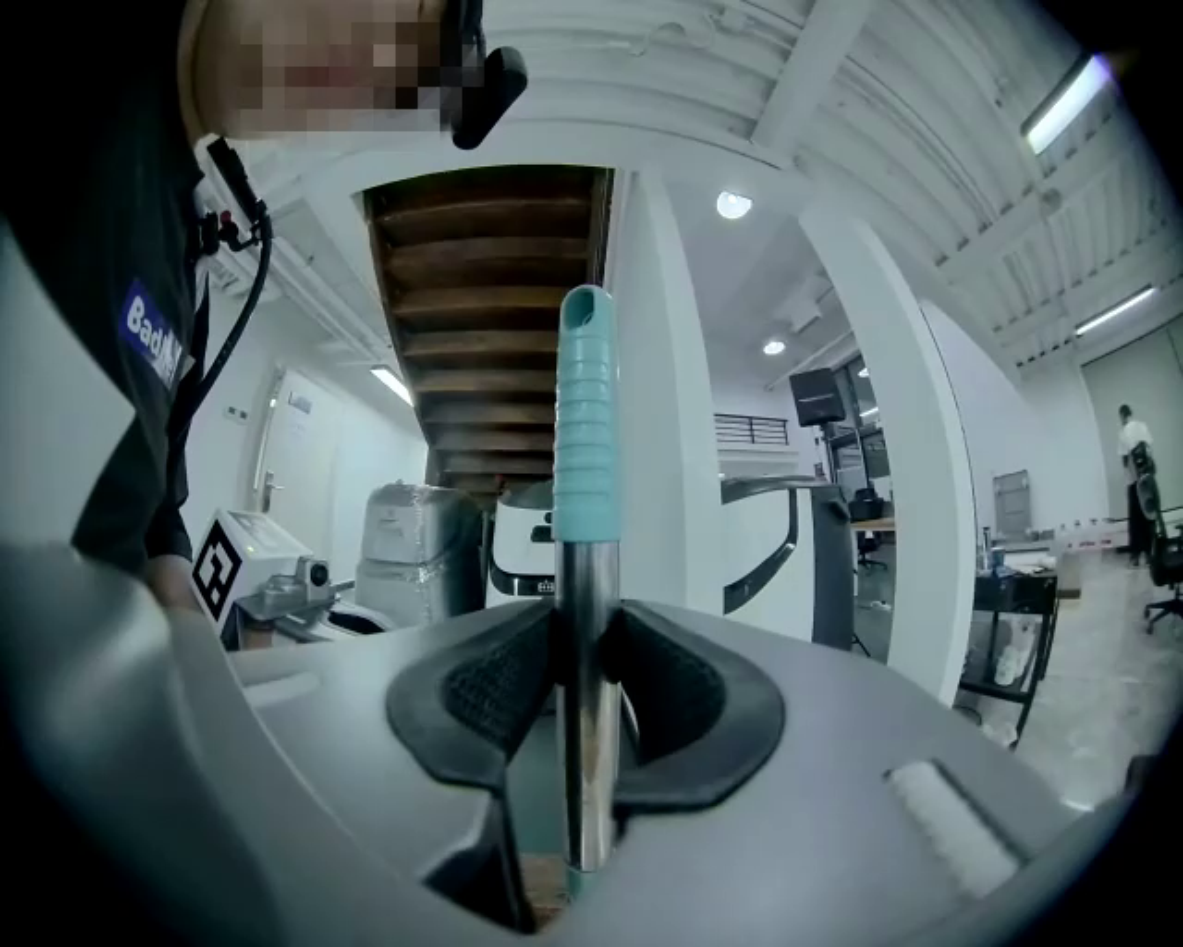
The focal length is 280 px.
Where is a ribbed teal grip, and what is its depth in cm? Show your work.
Location: (585, 413)
Opposite edges: (557, 413), (616, 413)
Size in pixels = 616 - 557 = 59 px
Physical size ≈ 2.1 cm
Depth = focal length * physical size / size in pixels = 280 * 2.1 / 59 = 10.0 cm
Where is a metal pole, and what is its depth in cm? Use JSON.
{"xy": [588, 566], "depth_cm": 8.9}
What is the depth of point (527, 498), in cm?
126.6
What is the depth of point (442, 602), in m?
1.275
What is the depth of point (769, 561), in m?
0.833
